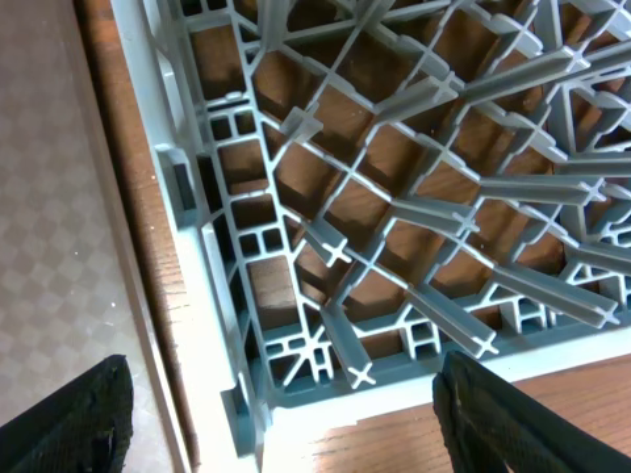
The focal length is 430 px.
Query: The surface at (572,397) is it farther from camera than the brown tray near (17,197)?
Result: yes
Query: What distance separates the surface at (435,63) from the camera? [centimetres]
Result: 23.3 cm
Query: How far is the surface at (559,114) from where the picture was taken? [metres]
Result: 0.255 m
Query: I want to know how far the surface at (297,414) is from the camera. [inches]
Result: 9.6 in
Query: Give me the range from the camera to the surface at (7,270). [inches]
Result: 9.3 in
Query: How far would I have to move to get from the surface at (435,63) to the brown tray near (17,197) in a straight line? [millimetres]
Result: 247 mm
